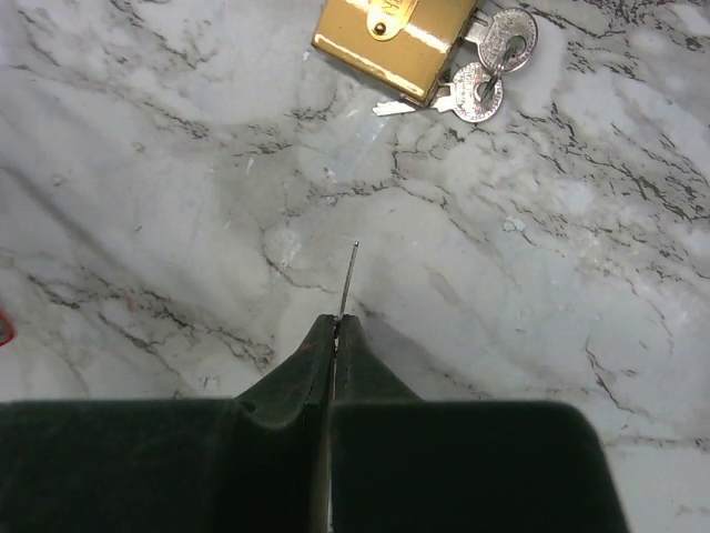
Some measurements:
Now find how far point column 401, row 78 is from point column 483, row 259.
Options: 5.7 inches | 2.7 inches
2.7 inches
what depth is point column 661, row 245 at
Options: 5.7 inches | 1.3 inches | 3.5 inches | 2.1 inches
5.7 inches
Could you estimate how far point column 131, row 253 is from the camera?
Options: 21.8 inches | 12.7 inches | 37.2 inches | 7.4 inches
7.4 inches
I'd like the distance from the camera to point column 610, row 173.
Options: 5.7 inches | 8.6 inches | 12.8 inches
5.7 inches
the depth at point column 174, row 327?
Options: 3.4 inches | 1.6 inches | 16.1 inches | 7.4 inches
7.4 inches
